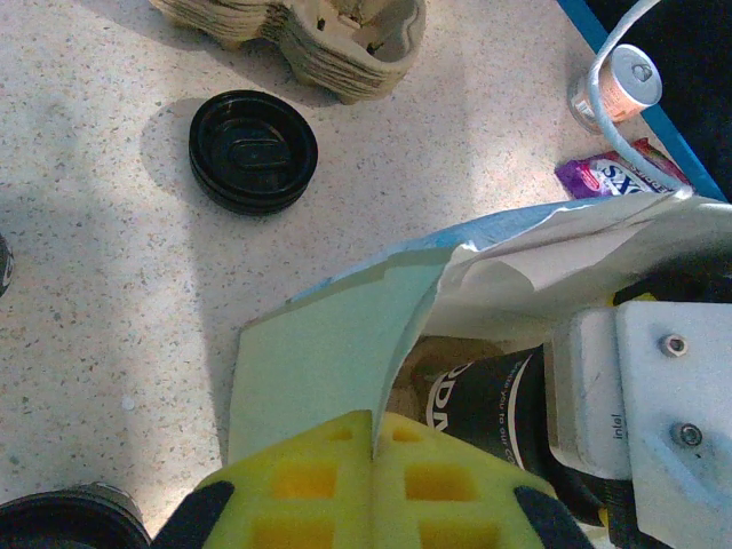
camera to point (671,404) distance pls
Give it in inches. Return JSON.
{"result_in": 4.2}

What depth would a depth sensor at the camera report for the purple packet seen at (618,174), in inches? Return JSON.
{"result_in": 18.5}

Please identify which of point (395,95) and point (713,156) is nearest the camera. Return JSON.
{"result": "point (395,95)"}

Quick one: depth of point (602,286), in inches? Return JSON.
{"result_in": 6.9}

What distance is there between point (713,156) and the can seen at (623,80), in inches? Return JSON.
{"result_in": 9.5}

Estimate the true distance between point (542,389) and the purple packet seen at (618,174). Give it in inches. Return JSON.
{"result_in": 14.4}

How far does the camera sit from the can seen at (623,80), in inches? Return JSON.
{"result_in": 18.5}

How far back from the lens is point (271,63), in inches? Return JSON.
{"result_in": 15.1}

